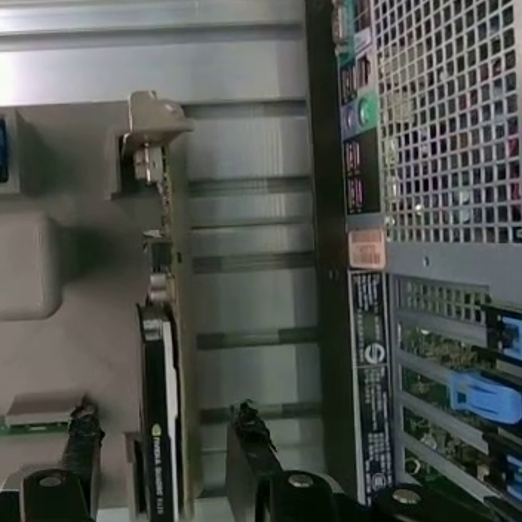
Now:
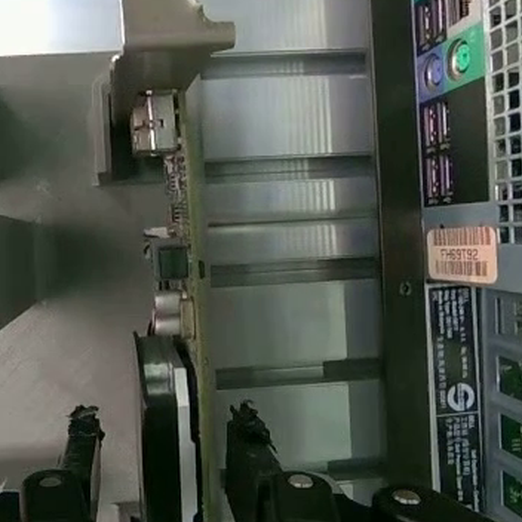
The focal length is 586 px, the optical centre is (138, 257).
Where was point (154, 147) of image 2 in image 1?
[149, 179]
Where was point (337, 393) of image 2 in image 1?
[287, 353]
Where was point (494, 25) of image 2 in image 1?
[382, 92]
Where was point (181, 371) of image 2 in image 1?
[167, 323]
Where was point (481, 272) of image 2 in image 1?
[377, 261]
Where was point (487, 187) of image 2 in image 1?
[379, 202]
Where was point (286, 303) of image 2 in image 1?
[250, 285]
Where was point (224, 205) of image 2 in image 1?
[203, 213]
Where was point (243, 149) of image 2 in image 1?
[218, 171]
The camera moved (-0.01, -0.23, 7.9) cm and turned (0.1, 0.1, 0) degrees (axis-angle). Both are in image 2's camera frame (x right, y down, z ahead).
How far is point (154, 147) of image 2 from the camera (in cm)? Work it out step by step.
Same point in image 1: (149, 179)
Lens distortion: small
With the camera's turn undone = (149, 179) rotated by (-0.1, -0.1, 0) degrees = (148, 180)
Parallax in y = 180 − 147 = 33 px
Pixels from centre = 180 − 257 = -77 px
Depth = (focal length × move down − pixels from centre × move ahead) / parallax = (586 × (-0.23) − (-77) × 7.9) / 33 = (-134.78 − (-608.3)) / 33 = 473.52 / 33 = 14.3 cm
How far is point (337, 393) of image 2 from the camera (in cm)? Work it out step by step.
Same point in image 1: (287, 353)
Lens distortion: small
With the camera's turn undone = (287, 353) rotated by (-0.1, -0.1, 0) degrees = (286, 354)
Parallax in x = 286 − 337 = -51 px
Pixels from centre = 286 − 138 = 148 px
Depth = (focal length × move right − pixels from centre × move ahead) / parallax = (586 × (-0.01) − 148 × 7.9) / (-51) = (-5.86 − 1169.2) / (-51) = -1175.06 / (-51) = 23.0 cm
